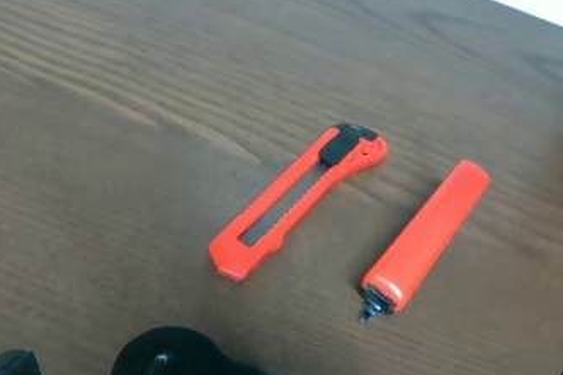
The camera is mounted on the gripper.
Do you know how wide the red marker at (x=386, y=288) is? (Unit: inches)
0.8 inches.

